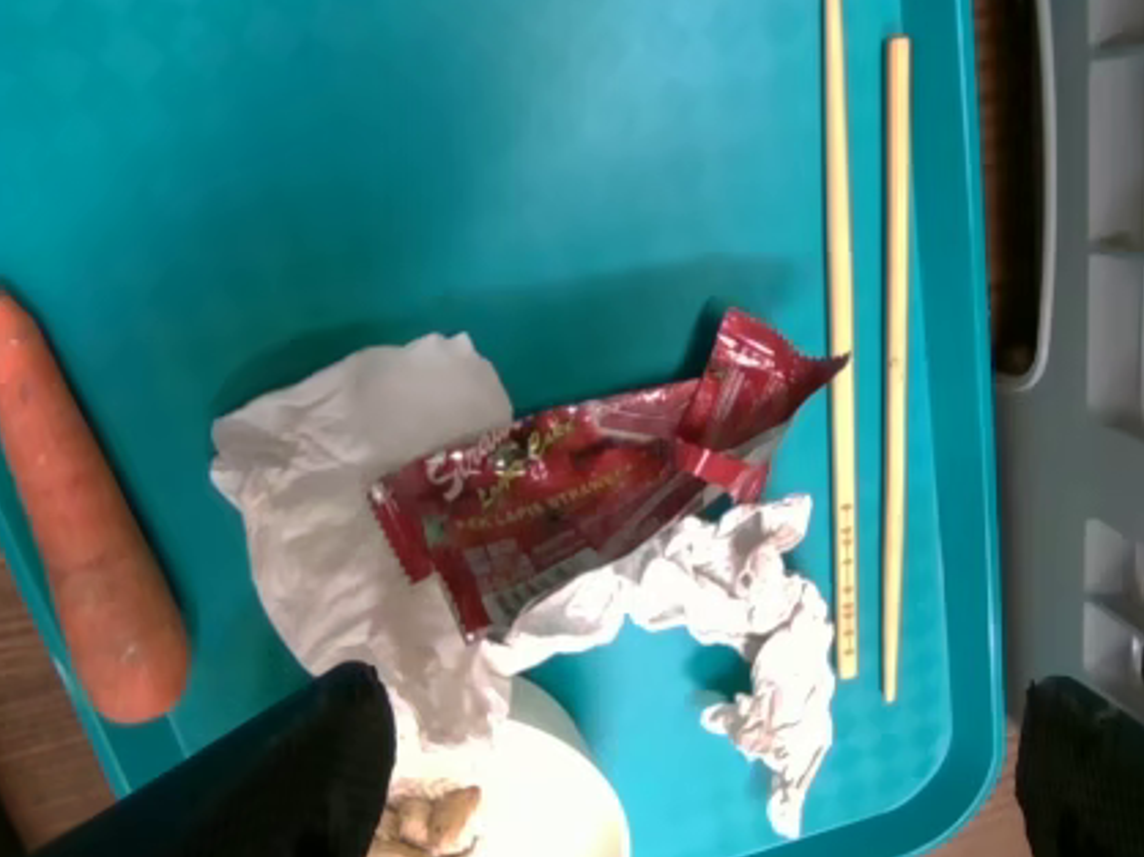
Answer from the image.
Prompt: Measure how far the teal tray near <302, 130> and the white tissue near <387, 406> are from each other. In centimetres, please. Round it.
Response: 8

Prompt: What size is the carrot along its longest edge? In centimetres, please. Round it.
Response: 12

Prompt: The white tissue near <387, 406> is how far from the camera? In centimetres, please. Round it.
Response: 26

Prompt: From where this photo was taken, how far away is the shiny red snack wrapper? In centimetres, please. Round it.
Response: 25

